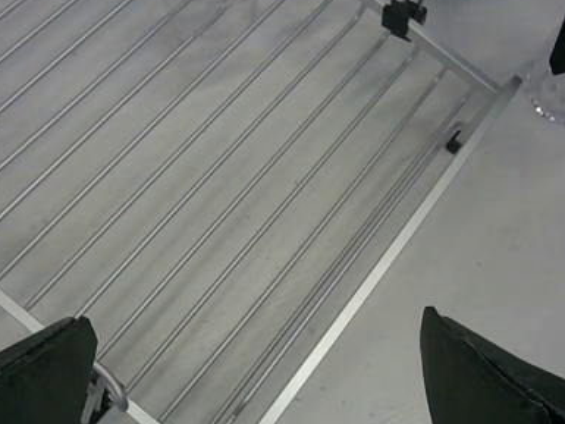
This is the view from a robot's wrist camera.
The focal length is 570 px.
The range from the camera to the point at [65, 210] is 369 mm.
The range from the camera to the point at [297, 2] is 465 mm.
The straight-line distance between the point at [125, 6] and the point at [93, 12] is 24 mm.
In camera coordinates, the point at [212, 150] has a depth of 405 mm.
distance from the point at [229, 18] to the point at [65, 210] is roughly 165 mm
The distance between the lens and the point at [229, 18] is 387 mm.
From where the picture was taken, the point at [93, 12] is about 427 mm away.
